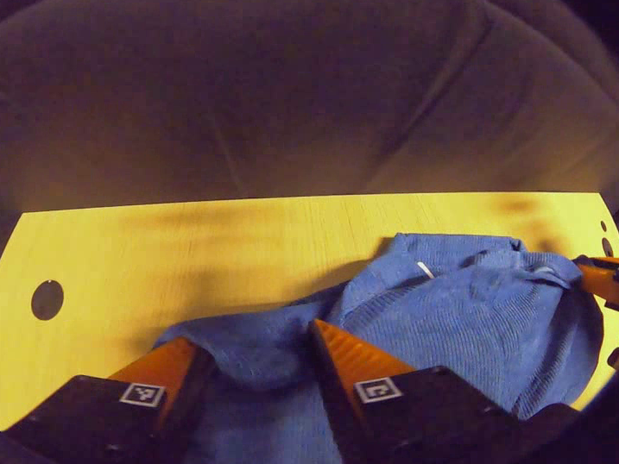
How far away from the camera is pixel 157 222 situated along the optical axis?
9.64 inches

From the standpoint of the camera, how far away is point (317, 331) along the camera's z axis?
0.139m

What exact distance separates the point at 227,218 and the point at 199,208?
1.26 inches

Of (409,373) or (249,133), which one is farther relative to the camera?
(249,133)

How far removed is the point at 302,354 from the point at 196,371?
7.3cm

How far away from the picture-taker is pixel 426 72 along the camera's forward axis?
0.130 m

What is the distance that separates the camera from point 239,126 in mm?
166

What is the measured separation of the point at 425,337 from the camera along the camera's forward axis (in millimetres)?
173

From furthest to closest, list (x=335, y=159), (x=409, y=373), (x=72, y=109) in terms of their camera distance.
1. (x=335, y=159)
2. (x=72, y=109)
3. (x=409, y=373)

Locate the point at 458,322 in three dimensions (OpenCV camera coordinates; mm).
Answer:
(116, 77, 178)

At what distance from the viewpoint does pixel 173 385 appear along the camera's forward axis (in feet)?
0.241

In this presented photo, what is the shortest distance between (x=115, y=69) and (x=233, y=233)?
186mm

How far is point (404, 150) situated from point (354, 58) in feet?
0.341

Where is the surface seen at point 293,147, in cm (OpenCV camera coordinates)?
(-1.1, -7.0, 19.4)

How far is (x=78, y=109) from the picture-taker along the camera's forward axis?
0.380ft

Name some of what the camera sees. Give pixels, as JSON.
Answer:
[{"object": "yellow table", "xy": [118, 268]}, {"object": "blue garment", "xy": [464, 320]}]

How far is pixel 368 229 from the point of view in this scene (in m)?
0.264

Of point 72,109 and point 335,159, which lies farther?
point 335,159
